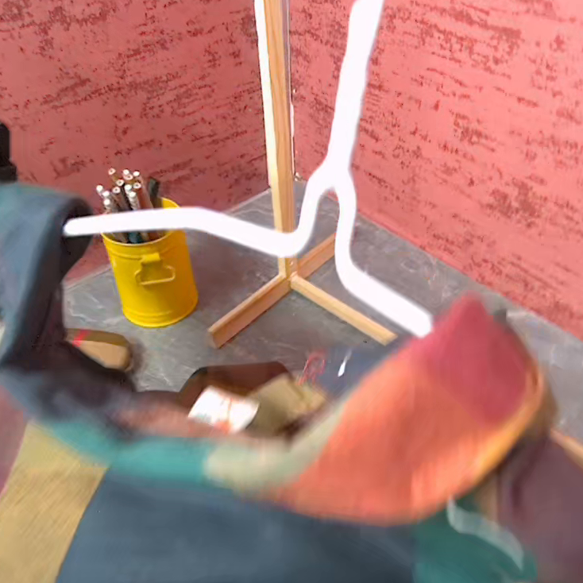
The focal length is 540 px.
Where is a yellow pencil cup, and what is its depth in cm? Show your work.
Pixel: (152, 266)
Edge pixels: (116, 284), (192, 268)
Size in pixels = √((192 - 116)² + (284 - 268)²) = 78 px
Actual size ≈ 8.6 cm
Distance from the camera = focal length · actual size / size in pixels = 540 · 8.6 / 78 = 59.5 cm
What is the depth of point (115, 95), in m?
0.70
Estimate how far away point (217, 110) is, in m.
0.82
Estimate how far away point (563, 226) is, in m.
0.60
